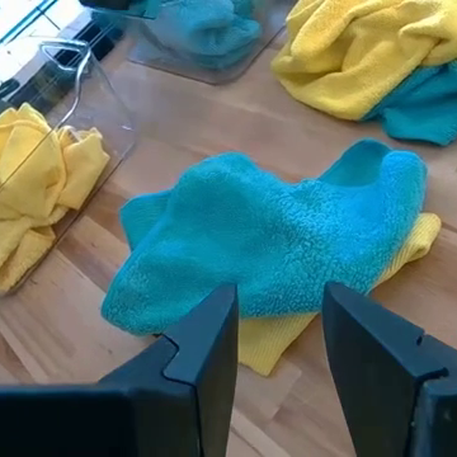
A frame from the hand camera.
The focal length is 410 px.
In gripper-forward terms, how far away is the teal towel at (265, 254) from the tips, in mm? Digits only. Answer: 143
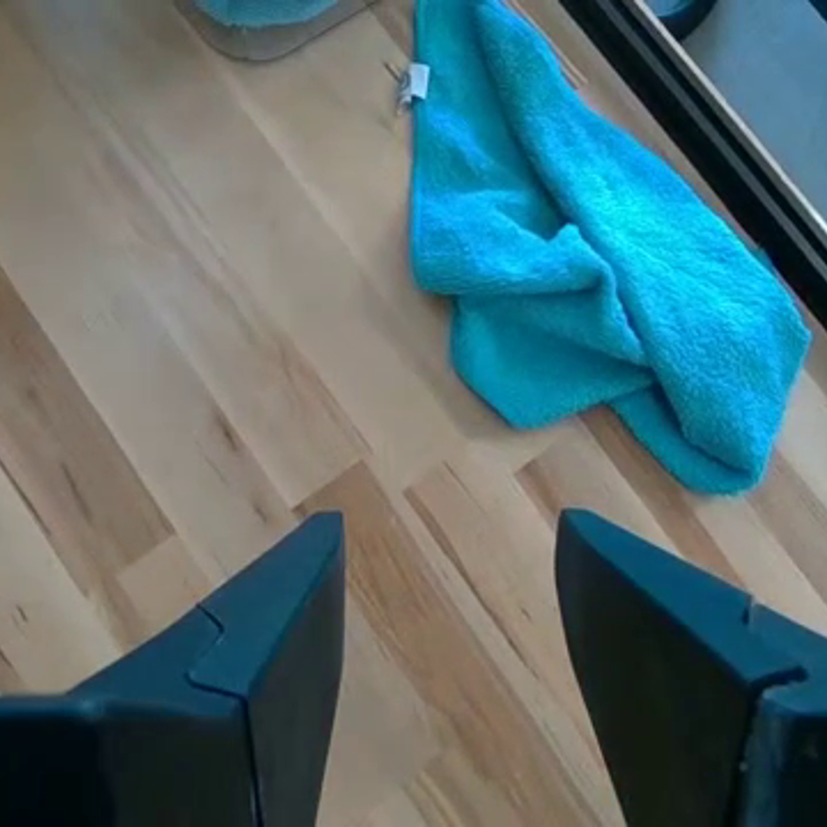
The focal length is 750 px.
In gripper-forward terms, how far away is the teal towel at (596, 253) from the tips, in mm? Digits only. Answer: 233
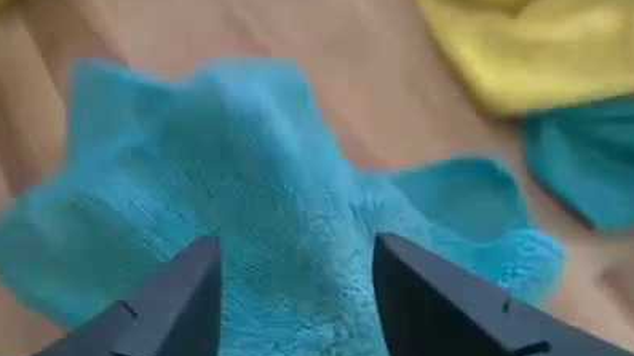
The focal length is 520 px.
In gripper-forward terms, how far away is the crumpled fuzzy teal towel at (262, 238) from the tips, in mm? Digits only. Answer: 84
